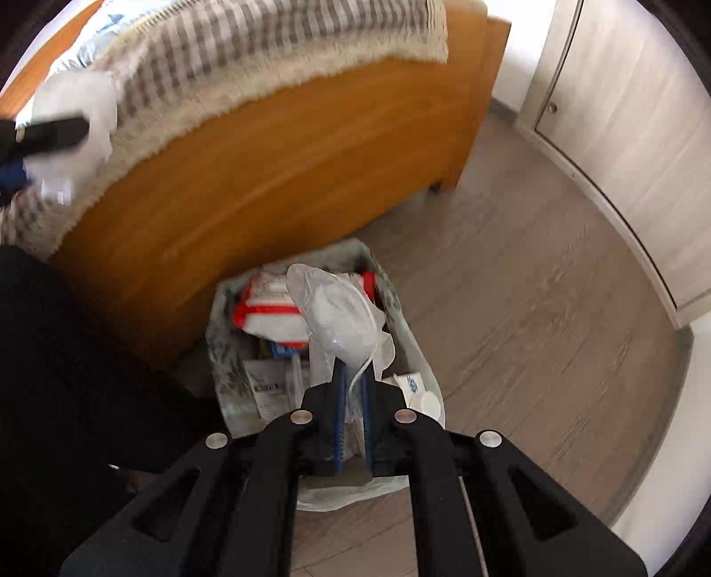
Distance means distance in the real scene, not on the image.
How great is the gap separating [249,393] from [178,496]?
0.27 m

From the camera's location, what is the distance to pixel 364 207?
436 mm

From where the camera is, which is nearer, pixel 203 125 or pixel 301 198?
pixel 203 125

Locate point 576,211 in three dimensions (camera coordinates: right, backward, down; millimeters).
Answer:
(641, -569, -238)

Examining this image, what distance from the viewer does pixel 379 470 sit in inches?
2.65

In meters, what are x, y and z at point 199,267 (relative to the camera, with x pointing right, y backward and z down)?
(-0.187, -0.294, -0.033)

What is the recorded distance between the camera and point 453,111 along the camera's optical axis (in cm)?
33.8

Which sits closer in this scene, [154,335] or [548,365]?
[154,335]

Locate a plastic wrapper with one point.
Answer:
[339,318]

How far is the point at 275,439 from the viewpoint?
67 mm

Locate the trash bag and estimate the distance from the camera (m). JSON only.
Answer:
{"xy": [417, 355], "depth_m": 0.255}

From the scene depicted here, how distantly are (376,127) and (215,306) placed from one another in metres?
0.29

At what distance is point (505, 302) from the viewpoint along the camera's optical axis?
1.592 feet

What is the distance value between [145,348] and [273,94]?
1.259 ft

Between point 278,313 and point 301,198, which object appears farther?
point 301,198

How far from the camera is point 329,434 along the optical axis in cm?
7.3

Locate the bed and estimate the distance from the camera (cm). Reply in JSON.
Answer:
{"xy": [276, 147], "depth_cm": 23.1}

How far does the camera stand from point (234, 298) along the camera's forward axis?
1.019ft

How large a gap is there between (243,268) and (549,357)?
57.7cm

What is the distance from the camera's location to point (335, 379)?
9.9 centimetres
